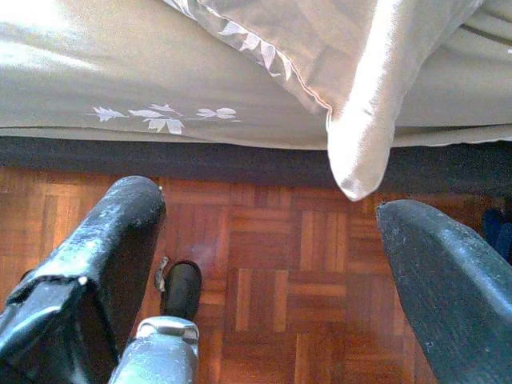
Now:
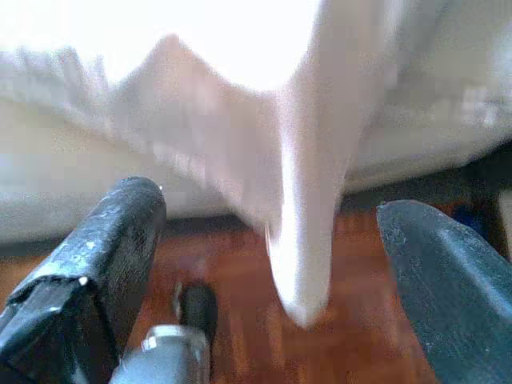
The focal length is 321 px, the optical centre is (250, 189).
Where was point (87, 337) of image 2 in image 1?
on the gripper
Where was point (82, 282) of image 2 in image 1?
on the gripper
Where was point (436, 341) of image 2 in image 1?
on the gripper
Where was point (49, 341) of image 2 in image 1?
on the gripper
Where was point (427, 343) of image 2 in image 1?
on the gripper
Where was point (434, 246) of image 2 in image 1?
on the gripper
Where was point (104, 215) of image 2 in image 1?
on the gripper
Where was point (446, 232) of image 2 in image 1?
on the gripper
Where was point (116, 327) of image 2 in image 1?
on the gripper
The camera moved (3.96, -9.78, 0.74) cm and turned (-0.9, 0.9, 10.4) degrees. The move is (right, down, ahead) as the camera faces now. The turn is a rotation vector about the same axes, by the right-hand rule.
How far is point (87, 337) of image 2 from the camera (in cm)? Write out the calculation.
Same point in image 1: it moves with the camera, so can't triangulate
Depth by eye ≈ 5.9 cm
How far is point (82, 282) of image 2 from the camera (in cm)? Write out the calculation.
Same point in image 1: it moves with the camera, so can't triangulate
Depth by eye ≈ 5.7 cm
